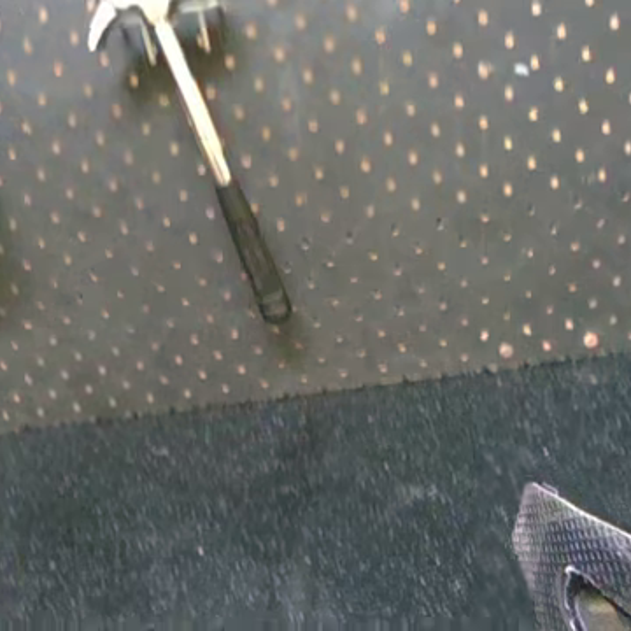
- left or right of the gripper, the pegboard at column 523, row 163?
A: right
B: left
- A
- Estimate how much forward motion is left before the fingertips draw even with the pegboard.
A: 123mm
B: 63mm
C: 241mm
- C
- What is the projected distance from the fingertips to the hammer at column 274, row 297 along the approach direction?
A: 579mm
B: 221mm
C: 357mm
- B
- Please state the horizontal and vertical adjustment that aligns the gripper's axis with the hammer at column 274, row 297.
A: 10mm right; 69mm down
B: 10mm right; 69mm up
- A
